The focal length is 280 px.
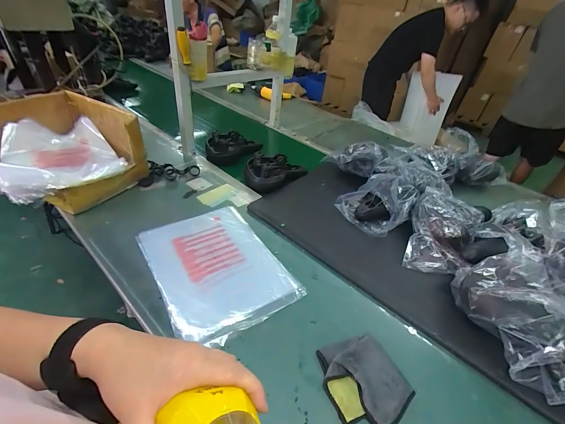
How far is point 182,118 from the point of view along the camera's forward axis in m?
1.178

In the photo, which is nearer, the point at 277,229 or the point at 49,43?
the point at 277,229

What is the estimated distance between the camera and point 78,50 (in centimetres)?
143.9

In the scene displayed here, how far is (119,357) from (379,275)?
730 millimetres

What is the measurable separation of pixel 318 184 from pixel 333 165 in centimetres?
11.7

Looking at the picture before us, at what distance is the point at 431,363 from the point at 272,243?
490 millimetres

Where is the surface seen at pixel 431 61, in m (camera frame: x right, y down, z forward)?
(1.137, -1.145, 2.148)

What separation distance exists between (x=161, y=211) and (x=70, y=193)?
0.254 m

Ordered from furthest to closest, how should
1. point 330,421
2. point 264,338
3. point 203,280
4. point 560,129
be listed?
1. point 560,129
2. point 203,280
3. point 264,338
4. point 330,421

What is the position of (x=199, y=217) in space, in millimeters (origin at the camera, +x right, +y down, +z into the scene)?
(-265, 17, 906)

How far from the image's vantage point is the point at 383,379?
1.879 feet

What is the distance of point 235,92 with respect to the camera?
1.823m

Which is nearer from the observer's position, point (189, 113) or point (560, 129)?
point (189, 113)

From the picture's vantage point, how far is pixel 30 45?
123.6 cm

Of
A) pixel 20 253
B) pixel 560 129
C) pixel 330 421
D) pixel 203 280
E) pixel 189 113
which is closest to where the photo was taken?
pixel 330 421

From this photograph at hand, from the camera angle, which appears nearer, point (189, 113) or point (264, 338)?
point (264, 338)

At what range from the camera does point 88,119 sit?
1030 millimetres

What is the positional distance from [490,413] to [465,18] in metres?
2.471

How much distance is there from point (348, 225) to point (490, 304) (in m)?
0.424

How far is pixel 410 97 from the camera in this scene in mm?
2472

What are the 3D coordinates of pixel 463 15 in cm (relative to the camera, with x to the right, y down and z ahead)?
(128.6, -139.0, 199.4)

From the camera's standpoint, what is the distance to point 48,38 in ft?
4.728

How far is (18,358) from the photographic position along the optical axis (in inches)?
9.92
